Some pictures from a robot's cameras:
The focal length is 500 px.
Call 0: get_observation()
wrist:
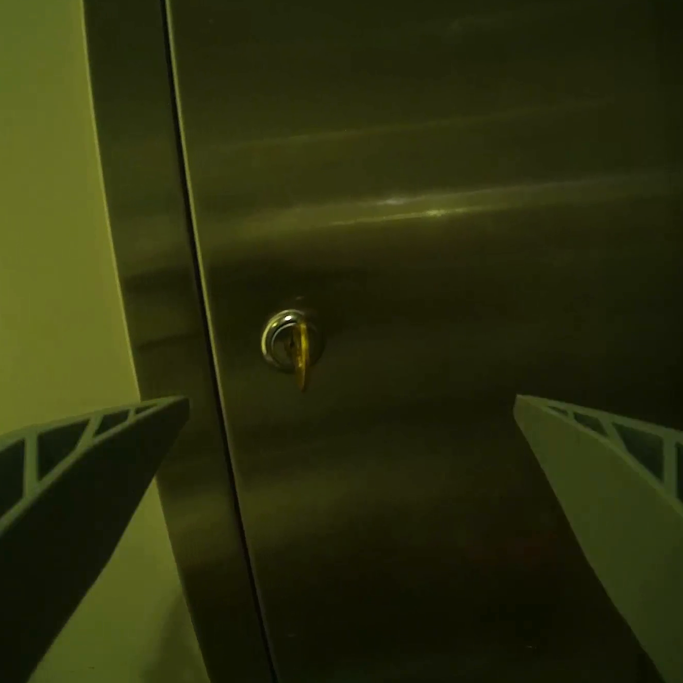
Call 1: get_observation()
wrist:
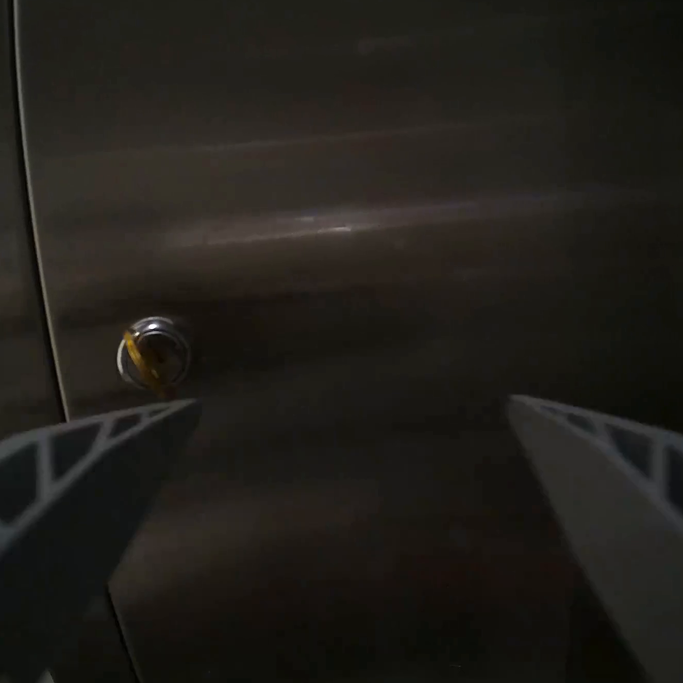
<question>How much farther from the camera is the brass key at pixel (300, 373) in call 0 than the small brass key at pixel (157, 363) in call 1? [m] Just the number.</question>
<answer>0.035</answer>
